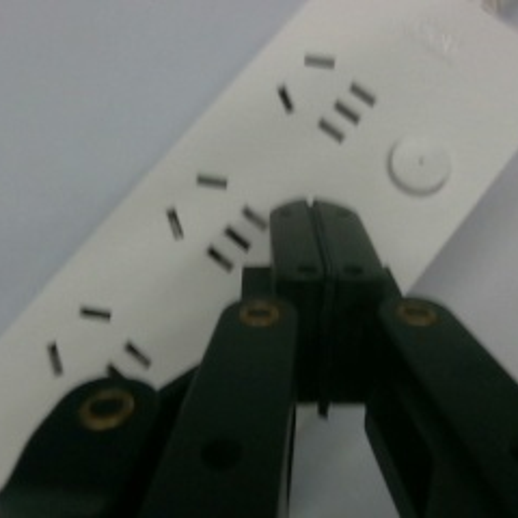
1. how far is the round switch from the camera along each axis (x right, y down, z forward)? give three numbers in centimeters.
(3.4, -2.5, 11.2)
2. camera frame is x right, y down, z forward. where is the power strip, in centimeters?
(2.5, -3.6, 11.6)
